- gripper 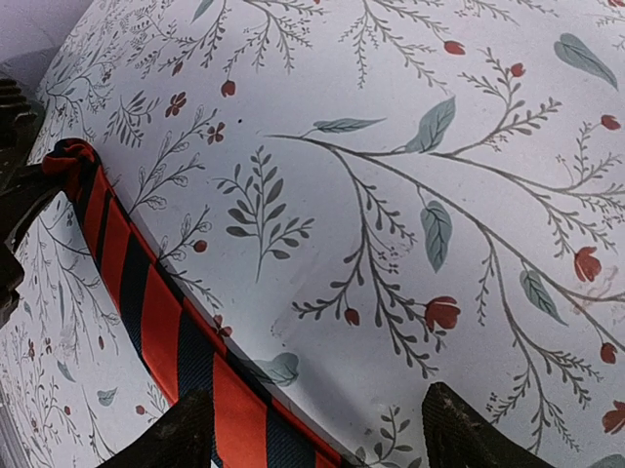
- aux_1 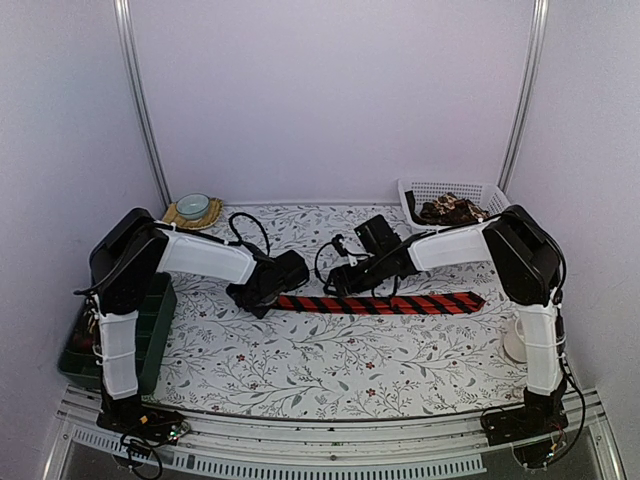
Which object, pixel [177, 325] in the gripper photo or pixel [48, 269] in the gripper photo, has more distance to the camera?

Of the pair pixel [177, 325] in the gripper photo and pixel [48, 269] in the gripper photo, the one farther out is pixel [48, 269] in the gripper photo.

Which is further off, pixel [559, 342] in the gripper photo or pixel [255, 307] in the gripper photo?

Of the pair pixel [559, 342] in the gripper photo and pixel [255, 307] in the gripper photo, the one farther out is pixel [255, 307] in the gripper photo.

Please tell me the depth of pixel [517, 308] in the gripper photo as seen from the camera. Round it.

Seen from the camera, pixel [517, 308] in the gripper photo lies at a depth of 9 centimeters.

